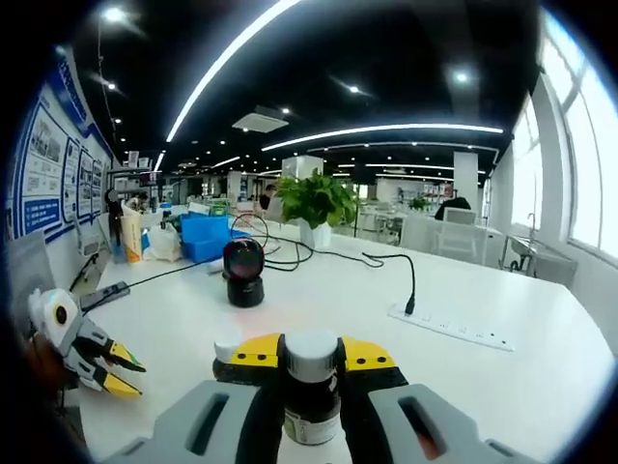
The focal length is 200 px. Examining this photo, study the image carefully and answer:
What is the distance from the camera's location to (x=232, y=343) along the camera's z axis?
0.157 metres

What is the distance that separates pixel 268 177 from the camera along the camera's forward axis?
5254 millimetres

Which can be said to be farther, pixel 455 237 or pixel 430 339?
pixel 455 237

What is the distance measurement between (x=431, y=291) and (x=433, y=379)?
1.049 feet

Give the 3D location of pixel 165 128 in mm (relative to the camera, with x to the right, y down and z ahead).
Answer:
(-3786, -2726, 3437)

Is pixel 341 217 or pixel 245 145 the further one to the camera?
pixel 245 145

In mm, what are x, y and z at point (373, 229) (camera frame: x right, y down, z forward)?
(1197, -188, 4368)

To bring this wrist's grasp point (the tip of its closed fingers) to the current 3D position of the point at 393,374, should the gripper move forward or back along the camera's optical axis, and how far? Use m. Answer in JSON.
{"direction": "back", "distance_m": 0.066}

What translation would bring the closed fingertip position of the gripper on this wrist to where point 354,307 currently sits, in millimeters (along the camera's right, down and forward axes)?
(66, 93, 287)

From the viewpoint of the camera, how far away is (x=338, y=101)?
3021 mm

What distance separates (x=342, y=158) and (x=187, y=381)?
19.172ft

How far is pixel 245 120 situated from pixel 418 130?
12.219 feet

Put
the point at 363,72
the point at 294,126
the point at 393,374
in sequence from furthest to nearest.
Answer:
the point at 294,126
the point at 363,72
the point at 393,374

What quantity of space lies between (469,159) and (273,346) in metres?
5.557

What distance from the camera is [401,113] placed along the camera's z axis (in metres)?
3.066

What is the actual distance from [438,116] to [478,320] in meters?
3.926

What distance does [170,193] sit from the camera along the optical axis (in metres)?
5.144

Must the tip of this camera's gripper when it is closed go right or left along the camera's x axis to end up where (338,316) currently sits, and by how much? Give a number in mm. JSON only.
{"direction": "right", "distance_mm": 28}

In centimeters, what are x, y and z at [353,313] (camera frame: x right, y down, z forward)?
(7.2, 15.4, 39.4)

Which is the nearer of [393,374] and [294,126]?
[393,374]

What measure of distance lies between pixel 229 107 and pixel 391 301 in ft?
14.395

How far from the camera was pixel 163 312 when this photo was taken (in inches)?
12.14

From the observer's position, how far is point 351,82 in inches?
95.70

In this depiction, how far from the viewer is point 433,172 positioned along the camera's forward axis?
4.665 metres

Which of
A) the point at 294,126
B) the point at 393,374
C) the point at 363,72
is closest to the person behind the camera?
the point at 393,374

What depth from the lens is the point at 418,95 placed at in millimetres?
2366

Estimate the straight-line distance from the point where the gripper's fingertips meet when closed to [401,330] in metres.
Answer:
0.274
